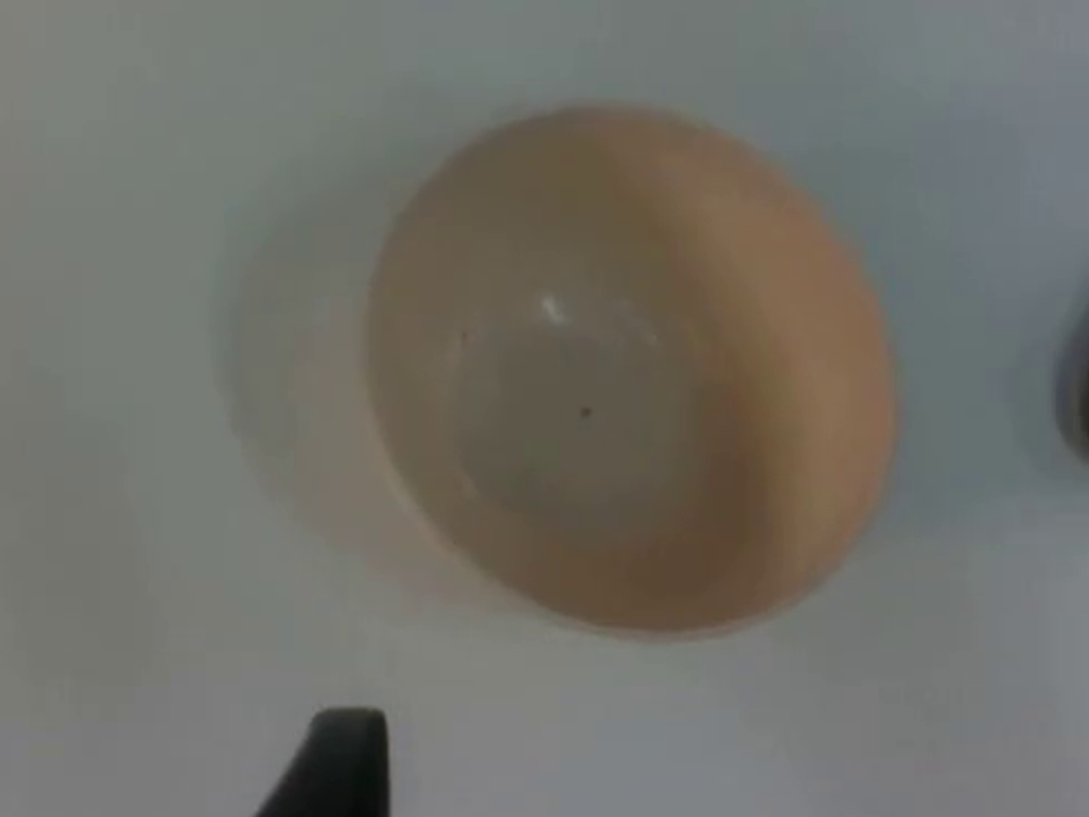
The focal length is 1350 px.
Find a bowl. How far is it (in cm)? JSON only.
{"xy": [627, 357], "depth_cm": 42.9}
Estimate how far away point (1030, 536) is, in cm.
44.7
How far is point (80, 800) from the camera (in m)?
0.355
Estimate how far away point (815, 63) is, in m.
0.481
